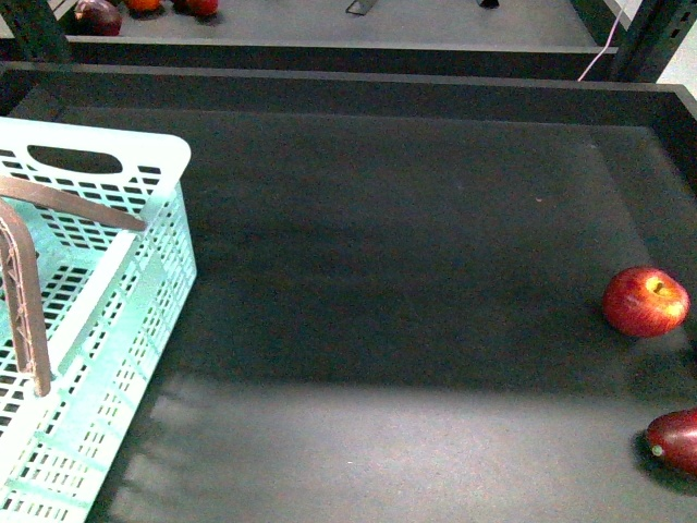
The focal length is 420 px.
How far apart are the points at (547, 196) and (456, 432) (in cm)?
38.9
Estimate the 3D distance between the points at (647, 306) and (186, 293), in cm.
53.8
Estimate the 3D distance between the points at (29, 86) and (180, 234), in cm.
58.8
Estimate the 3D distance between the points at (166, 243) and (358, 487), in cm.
32.3
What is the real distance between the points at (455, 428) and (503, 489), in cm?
7.1
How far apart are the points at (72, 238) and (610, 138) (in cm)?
94.8
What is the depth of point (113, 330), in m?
0.368
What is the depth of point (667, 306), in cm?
48.4
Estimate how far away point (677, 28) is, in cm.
68.2
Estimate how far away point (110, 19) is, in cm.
94.8
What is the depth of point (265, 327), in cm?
57.1
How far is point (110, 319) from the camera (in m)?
0.366
